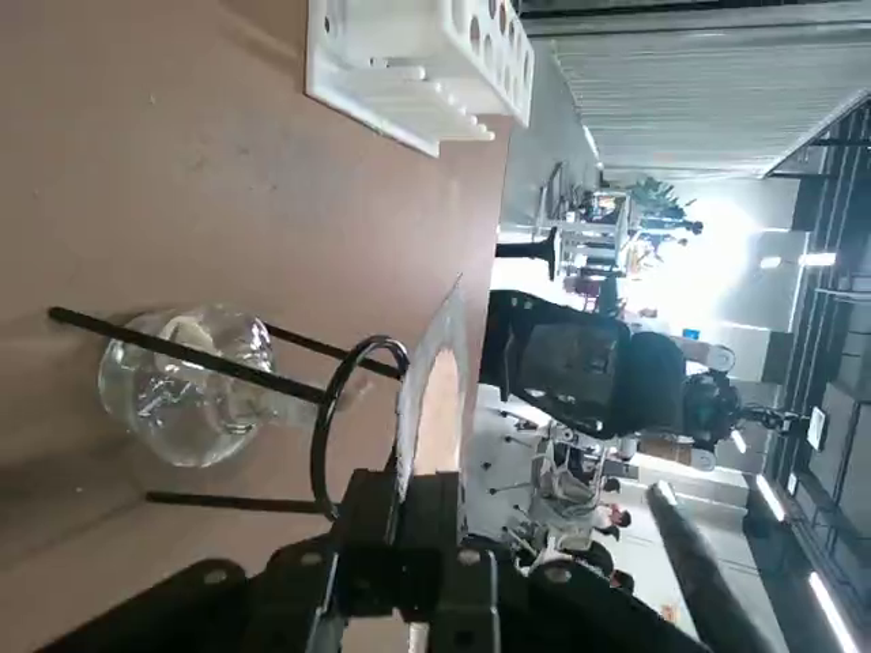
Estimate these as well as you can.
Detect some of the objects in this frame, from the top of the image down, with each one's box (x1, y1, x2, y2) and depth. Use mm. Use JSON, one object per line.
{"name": "black office chair", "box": [479, 291, 685, 439], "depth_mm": 1766}
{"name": "clear glass flask", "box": [98, 305, 317, 468], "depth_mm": 228}
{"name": "black tripod stand", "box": [48, 307, 408, 521], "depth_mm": 194}

